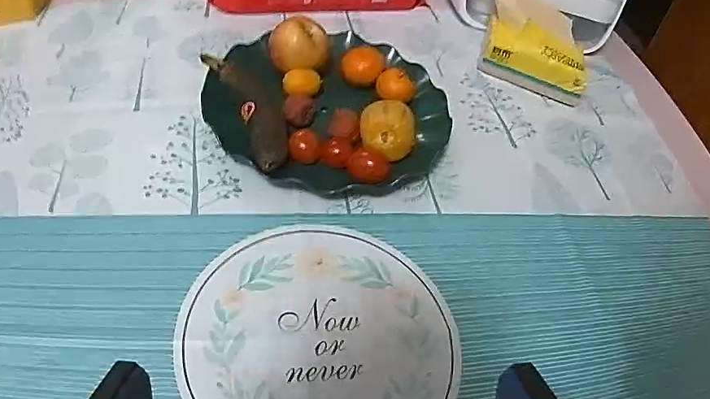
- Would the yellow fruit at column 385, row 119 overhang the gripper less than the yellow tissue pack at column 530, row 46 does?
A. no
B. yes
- B
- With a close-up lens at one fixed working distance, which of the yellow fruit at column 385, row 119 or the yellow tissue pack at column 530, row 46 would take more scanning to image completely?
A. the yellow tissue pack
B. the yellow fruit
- A
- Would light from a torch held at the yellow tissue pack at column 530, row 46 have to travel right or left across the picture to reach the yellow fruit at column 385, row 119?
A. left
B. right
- A
